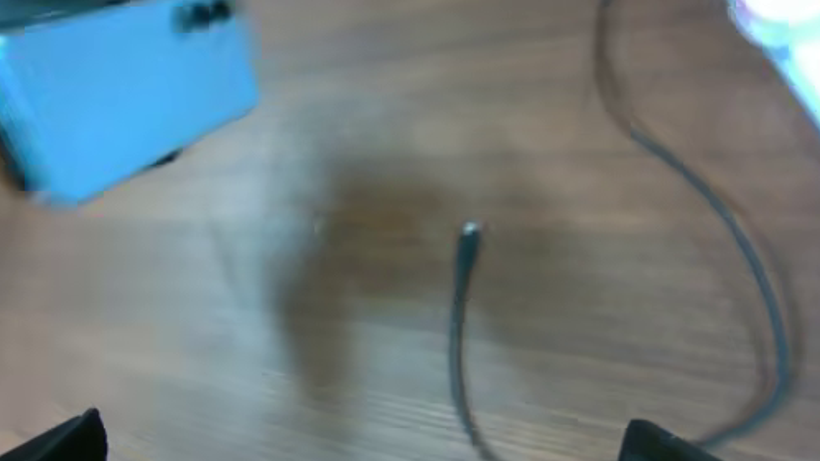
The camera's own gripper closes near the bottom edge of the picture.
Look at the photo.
offset from gripper axis to the phone: Left by 11.2cm, up by 4.1cm
the phone depth along approach from fingertips: 16.9cm
